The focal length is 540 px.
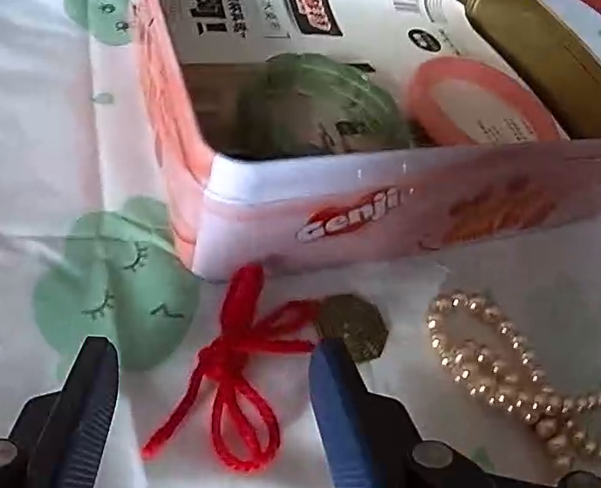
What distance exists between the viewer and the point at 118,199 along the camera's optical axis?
0.16 meters

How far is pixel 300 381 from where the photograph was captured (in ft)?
0.46

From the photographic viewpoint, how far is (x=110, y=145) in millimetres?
170

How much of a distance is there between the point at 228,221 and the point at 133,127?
0.07 meters

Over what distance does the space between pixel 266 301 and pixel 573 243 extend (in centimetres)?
13.4

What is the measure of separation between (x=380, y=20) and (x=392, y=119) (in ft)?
0.27

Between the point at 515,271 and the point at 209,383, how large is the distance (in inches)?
4.59

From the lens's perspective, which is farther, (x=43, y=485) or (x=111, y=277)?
(x=111, y=277)

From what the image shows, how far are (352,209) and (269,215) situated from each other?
0.02 metres

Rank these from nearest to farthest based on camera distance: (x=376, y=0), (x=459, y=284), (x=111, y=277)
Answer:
(x=111, y=277)
(x=459, y=284)
(x=376, y=0)

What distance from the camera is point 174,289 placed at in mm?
148

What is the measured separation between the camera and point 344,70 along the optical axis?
0.20 meters

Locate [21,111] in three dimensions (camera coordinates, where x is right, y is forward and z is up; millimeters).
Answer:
(-96, 163, 46)

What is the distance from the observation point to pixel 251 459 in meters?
0.12

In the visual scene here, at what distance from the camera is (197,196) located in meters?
0.13

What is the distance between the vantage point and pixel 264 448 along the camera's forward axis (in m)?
0.13

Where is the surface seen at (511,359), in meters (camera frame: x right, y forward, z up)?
(0.067, 0.158, -0.036)

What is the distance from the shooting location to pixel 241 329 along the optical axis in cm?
14.0

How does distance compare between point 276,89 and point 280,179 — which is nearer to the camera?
point 280,179

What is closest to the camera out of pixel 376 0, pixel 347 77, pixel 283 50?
pixel 347 77

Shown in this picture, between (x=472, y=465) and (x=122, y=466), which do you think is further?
(x=122, y=466)

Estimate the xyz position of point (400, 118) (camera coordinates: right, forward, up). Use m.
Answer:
(0.042, 0.212, 0.050)

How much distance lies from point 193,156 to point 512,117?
0.587 ft
